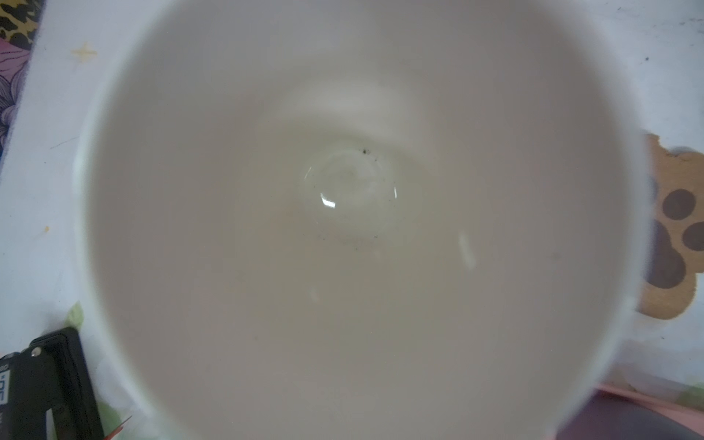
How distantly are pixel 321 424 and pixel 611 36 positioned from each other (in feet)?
1.016

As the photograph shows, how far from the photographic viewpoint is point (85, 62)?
21.5cm

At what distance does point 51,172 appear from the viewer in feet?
0.689

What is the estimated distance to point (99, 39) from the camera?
0.708 feet

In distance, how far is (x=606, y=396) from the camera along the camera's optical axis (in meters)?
0.179

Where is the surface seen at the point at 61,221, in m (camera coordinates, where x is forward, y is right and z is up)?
(0.208, -0.238, -0.007)

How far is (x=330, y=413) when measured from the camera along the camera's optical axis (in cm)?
6.2

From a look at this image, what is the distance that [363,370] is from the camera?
0.093 meters

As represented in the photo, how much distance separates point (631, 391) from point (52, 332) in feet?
1.487

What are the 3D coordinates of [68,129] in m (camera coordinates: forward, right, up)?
(0.212, -0.237, 0.067)

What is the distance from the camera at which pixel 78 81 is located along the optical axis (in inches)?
8.43

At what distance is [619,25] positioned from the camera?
194 millimetres

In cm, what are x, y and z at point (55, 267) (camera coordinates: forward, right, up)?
(20.6, -24.2, -4.3)

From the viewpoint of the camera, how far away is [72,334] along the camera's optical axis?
0.655ft

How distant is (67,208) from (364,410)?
0.284 metres

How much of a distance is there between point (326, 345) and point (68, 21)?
1.108ft

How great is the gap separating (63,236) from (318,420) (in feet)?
0.901
